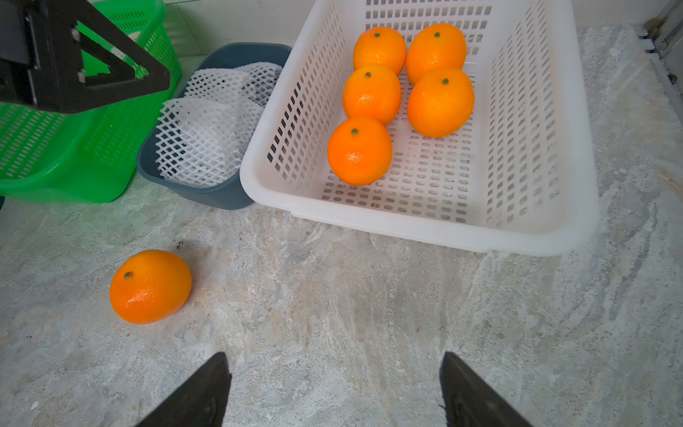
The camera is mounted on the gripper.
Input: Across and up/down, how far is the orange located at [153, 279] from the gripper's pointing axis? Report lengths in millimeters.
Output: Go 189 mm left and 72 mm down.
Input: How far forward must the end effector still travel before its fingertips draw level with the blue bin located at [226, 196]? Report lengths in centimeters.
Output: Roughly 21.1 cm ahead of the tips.
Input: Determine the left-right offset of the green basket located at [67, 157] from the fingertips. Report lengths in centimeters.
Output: Close to 31.8 cm left.
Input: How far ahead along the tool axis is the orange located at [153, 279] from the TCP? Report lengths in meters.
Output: 0.139 m or so.
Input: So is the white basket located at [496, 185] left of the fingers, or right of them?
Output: Pretty sure it's right.
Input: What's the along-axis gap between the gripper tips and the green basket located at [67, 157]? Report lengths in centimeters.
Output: 22.6 cm more.
